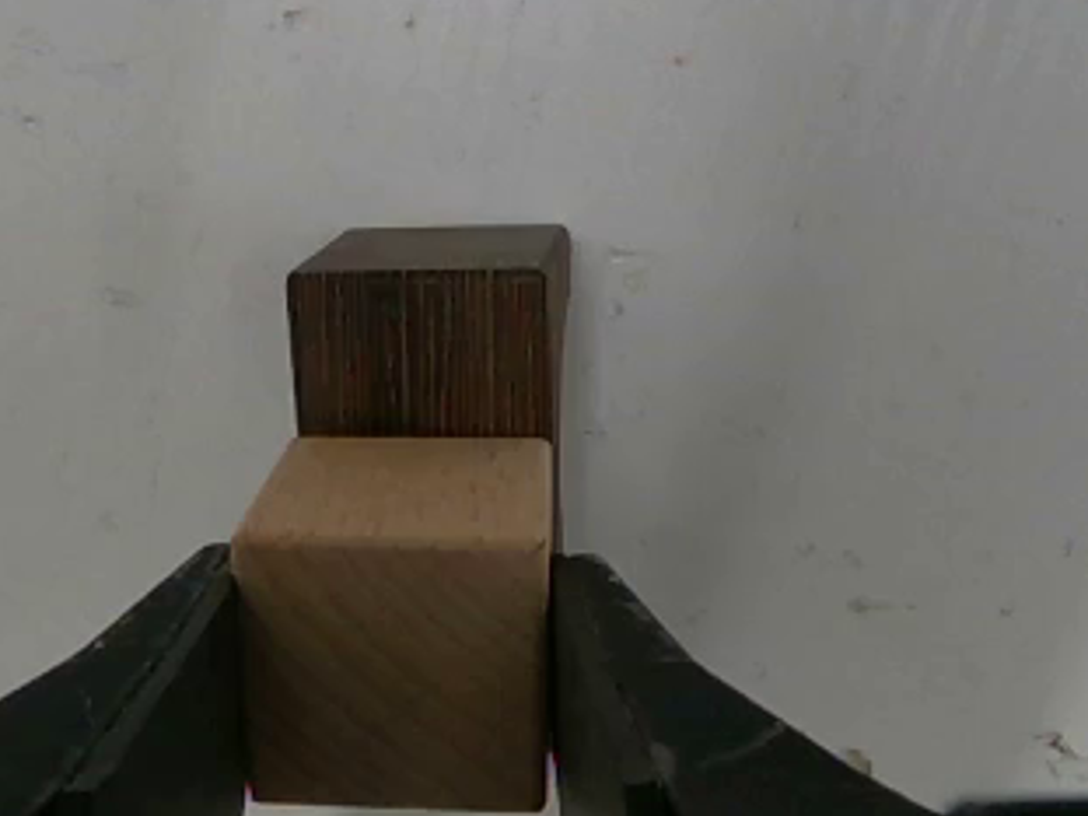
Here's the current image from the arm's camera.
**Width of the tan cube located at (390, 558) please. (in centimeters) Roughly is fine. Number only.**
3

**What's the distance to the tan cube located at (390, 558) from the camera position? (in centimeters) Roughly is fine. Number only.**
13

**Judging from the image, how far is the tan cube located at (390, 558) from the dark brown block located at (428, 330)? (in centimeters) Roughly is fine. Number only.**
3

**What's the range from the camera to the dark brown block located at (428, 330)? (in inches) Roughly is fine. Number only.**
6

